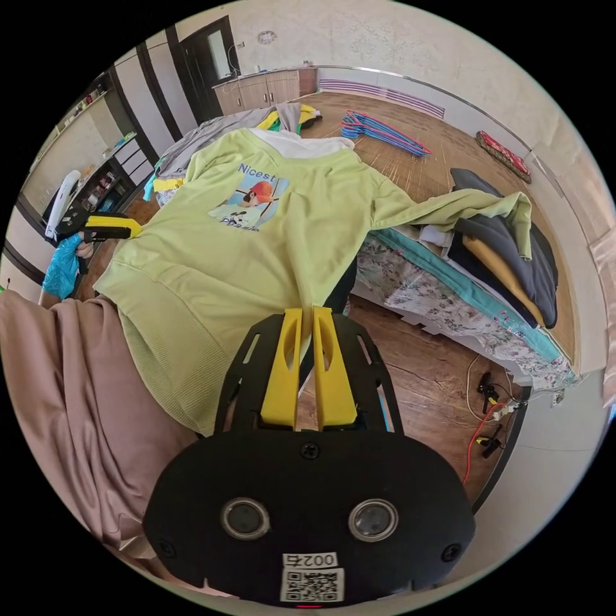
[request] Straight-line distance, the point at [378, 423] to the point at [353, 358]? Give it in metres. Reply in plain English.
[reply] That's roughly 0.032 m.
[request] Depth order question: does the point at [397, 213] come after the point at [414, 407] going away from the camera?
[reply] No.
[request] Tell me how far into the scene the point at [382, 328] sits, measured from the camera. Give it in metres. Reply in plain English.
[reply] It's 0.874 m away.
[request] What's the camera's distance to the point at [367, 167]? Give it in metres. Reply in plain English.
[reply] Estimated at 0.390 m.
